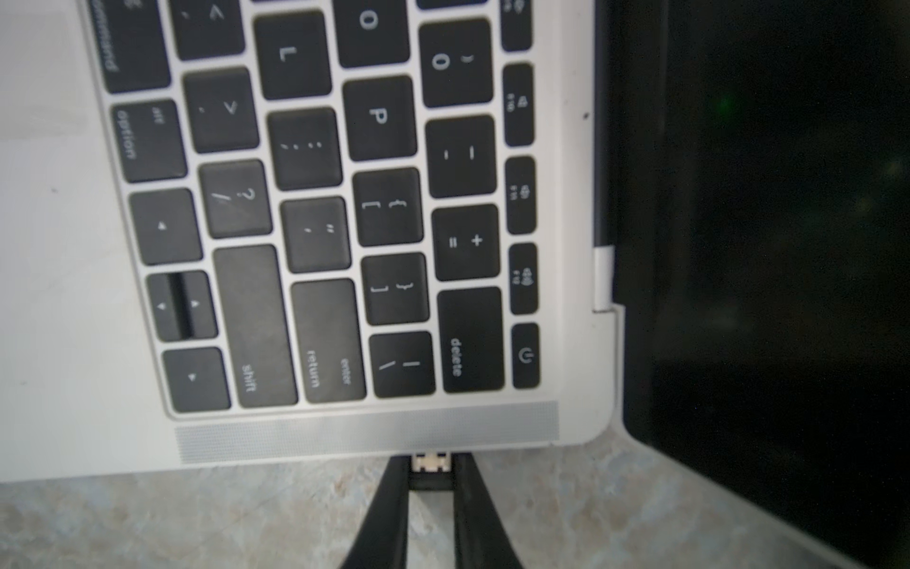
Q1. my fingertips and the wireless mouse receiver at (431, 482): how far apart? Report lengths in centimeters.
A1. 0.5cm, roughly.

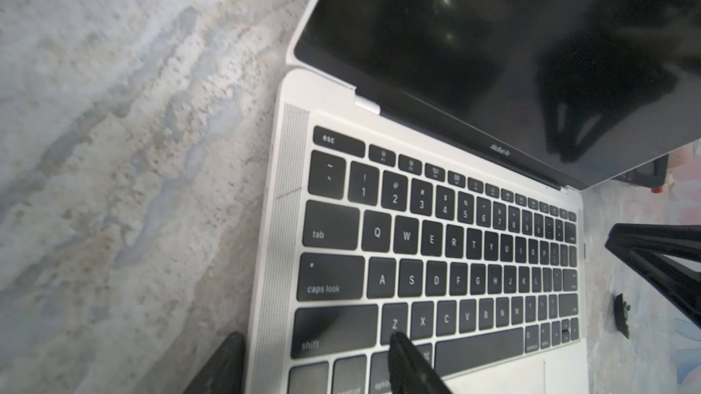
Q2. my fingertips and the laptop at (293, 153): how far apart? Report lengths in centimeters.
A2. 6.4cm, roughly.

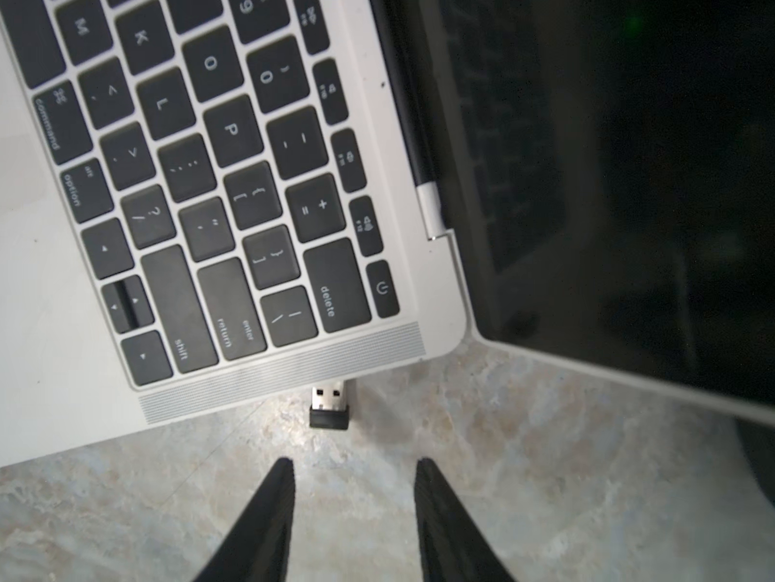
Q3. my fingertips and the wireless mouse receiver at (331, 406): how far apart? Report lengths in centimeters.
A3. 2.9cm, roughly.

